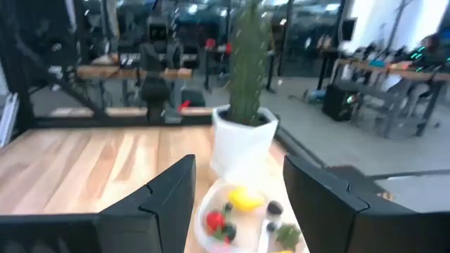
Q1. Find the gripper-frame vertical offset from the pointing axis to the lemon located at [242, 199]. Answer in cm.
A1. 20.9 centimetres down.

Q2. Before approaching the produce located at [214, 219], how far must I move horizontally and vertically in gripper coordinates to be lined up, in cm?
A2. 2.4 centimetres left; 20.6 centimetres down.

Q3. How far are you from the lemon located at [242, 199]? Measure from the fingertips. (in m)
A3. About 0.320 metres.

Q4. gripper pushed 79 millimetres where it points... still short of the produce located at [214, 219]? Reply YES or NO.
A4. YES.

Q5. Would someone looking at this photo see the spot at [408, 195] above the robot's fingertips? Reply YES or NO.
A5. NO.

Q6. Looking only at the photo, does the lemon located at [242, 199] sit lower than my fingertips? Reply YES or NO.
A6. YES.

